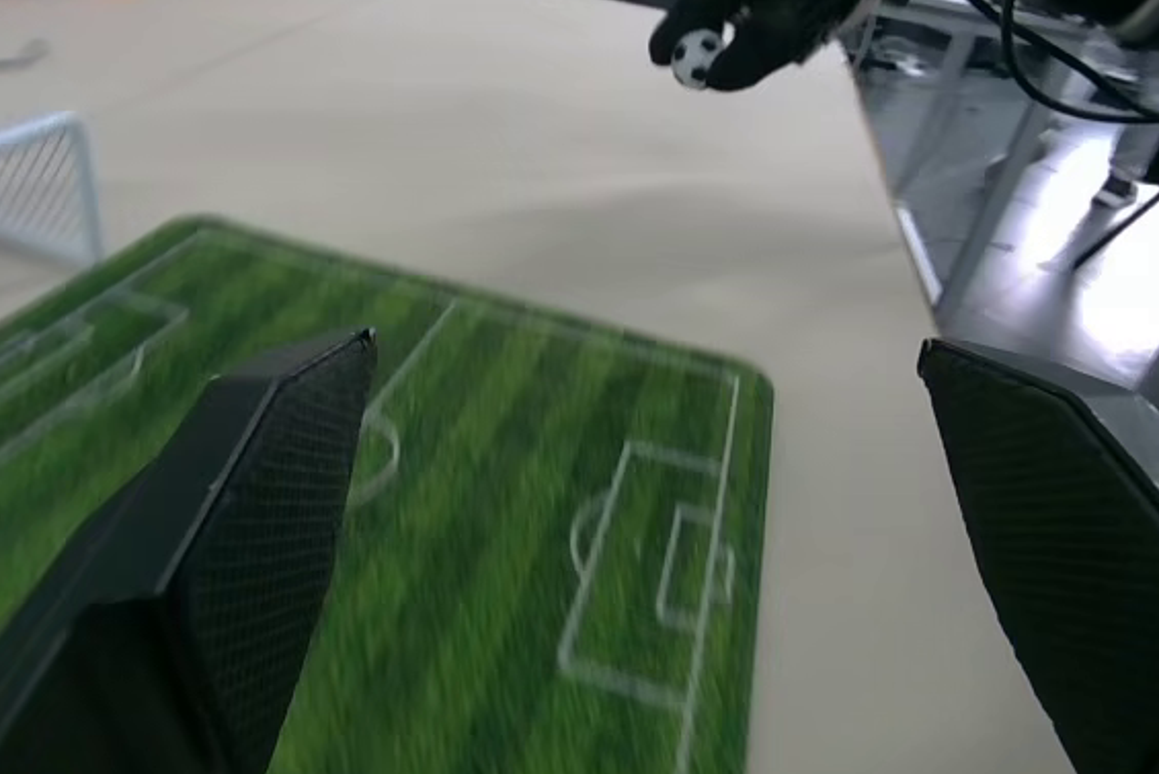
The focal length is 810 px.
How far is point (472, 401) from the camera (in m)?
0.25
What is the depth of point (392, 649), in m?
0.18
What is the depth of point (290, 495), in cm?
7.5
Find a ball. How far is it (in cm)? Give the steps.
Position in the image: (698, 50)
Edges: (683, 82), (705, 32)
Span in the image = √((705 − 683)² + (82 − 32)²) = 55 px
Real span ≈ 2.5 cm
Depth = focal length × real span / span in the image = 810 × 2.5 / 55 = 36.8 cm
